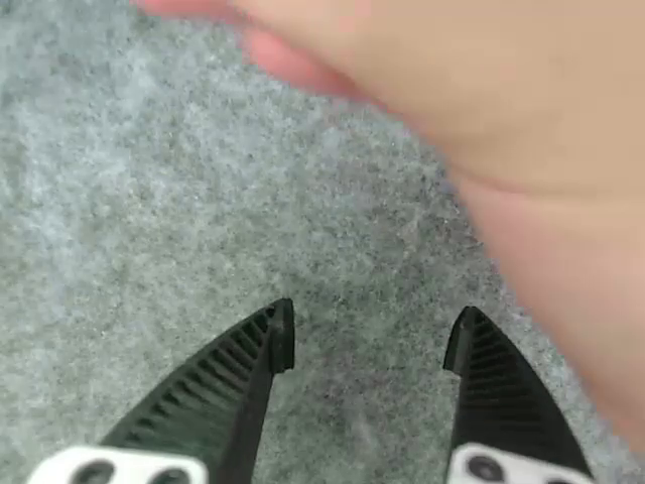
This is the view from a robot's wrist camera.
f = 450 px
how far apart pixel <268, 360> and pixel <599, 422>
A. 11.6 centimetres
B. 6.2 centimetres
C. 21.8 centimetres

A

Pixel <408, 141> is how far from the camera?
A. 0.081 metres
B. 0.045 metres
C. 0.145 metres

C

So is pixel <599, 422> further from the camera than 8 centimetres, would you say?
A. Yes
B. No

A

